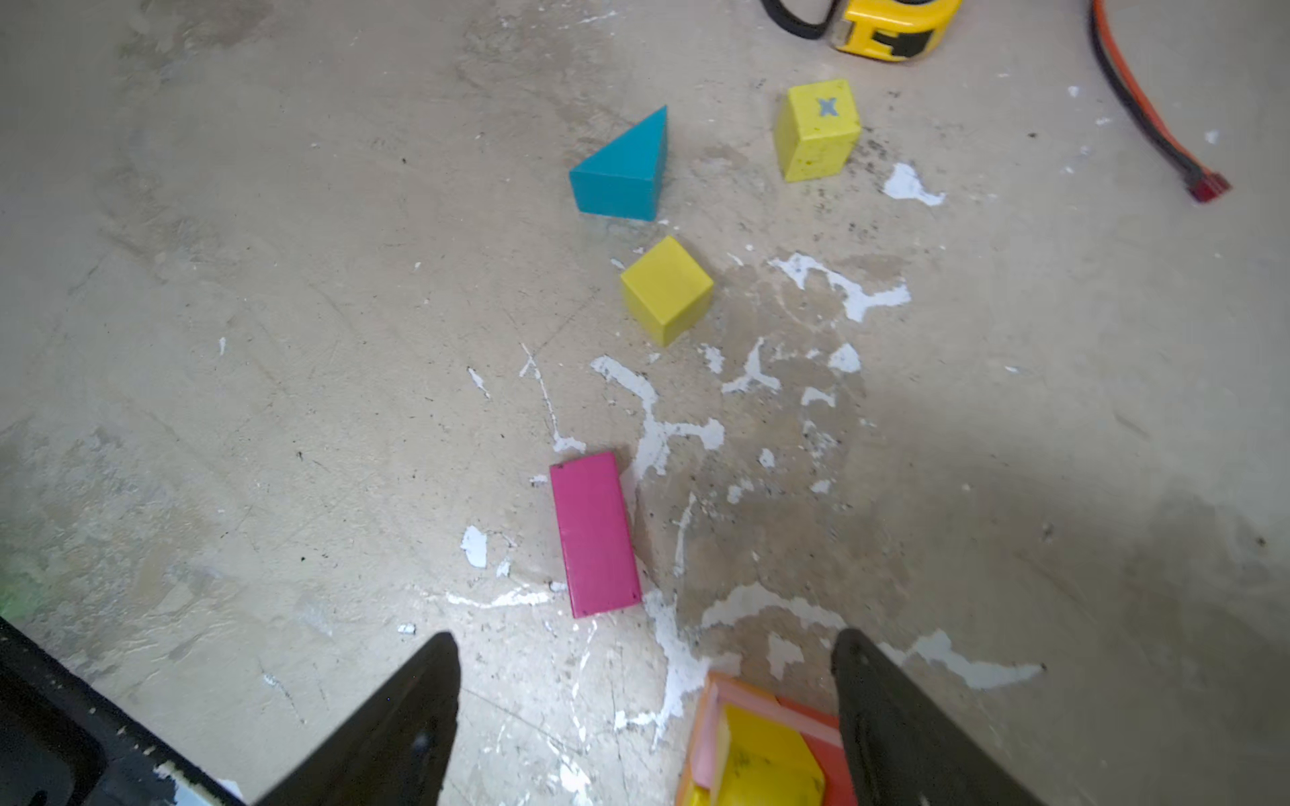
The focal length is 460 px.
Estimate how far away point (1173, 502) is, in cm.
20.2
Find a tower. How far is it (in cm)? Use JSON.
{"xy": [761, 754], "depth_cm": 13.4}
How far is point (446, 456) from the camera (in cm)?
21.5
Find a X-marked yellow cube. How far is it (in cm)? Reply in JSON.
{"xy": [817, 129], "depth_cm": 21.2}
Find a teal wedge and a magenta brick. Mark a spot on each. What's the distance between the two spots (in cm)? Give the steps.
Teal wedge: pixel (622, 172), depth: about 21.0 cm
Magenta brick: pixel (595, 534), depth: about 19.2 cm
Gap in the image plane: about 15.2 cm
Depth gap = 21.0 - 19.2 = 1.8 cm
Straight-line distance = sqrt(gap in the image plane^2 + depth gap^2) = sqrt(15.2^2 + 1.8^2) = 15.3 cm
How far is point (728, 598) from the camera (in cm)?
19.9
